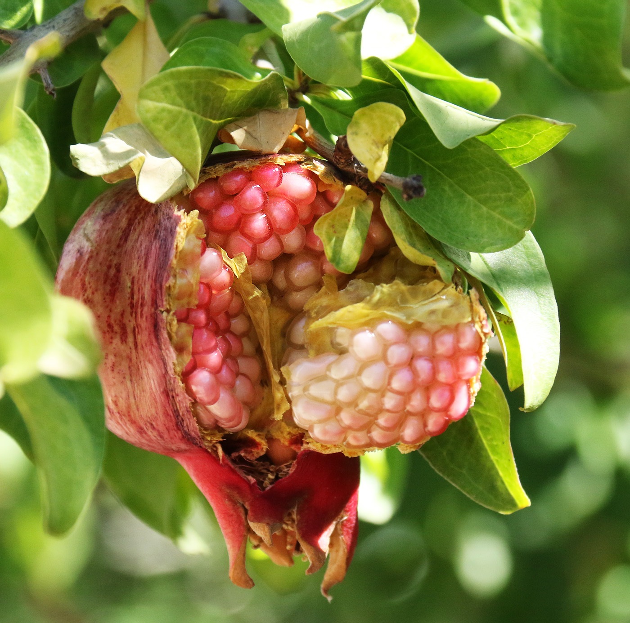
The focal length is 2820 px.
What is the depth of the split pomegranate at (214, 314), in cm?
55.7
